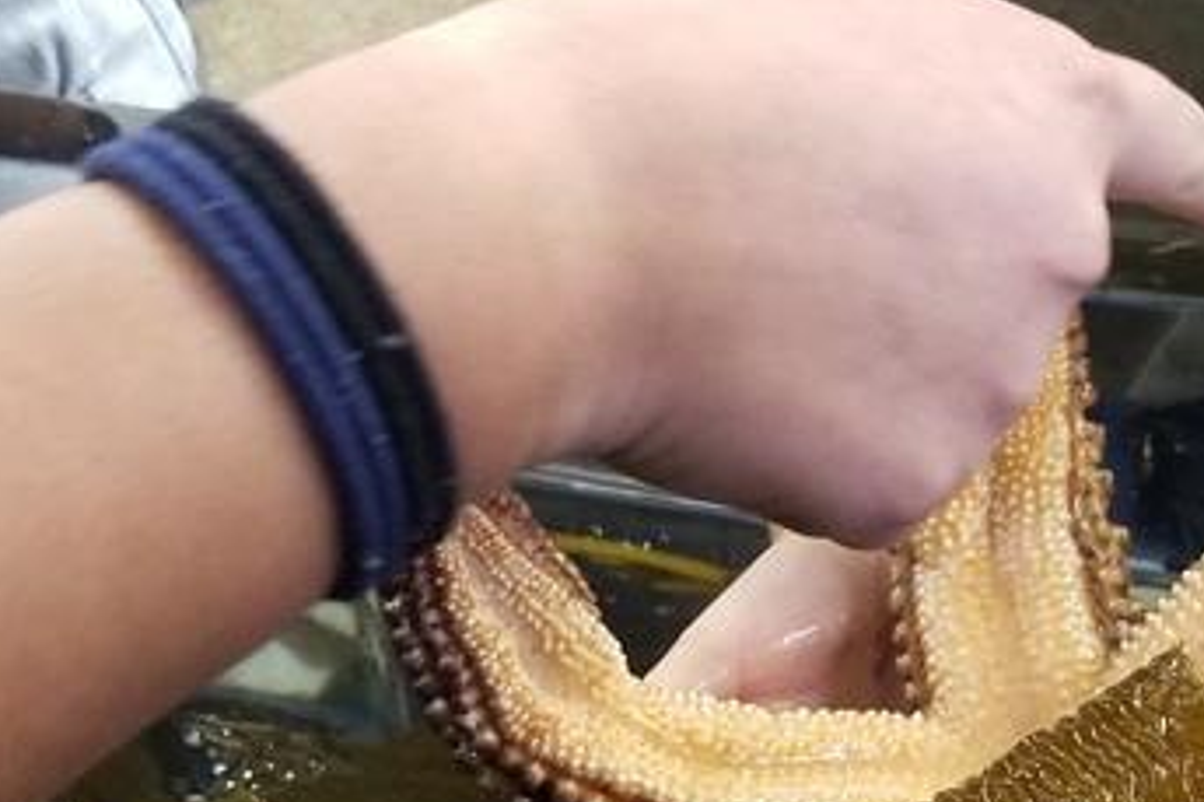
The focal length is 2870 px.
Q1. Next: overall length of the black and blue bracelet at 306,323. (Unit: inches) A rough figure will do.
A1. Probably 3 in.

